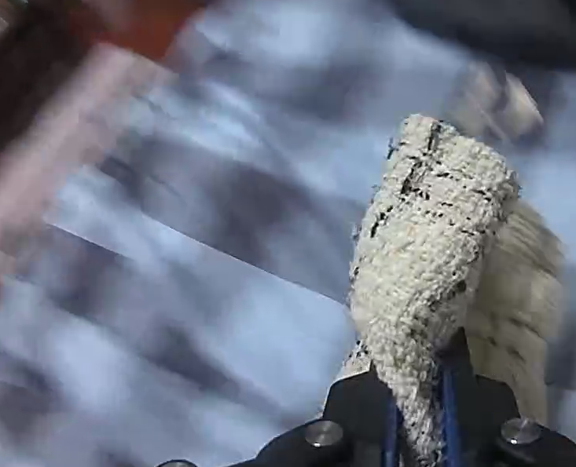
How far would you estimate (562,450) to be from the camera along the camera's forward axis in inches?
2.54

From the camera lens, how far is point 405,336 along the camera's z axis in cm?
10.0

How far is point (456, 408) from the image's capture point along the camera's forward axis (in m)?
0.084

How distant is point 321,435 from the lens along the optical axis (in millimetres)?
80

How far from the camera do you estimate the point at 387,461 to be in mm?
76

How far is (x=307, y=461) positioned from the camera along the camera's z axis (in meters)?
0.074

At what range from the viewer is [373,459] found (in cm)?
7.6

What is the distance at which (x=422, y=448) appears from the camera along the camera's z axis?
93 mm

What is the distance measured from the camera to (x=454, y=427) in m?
0.079
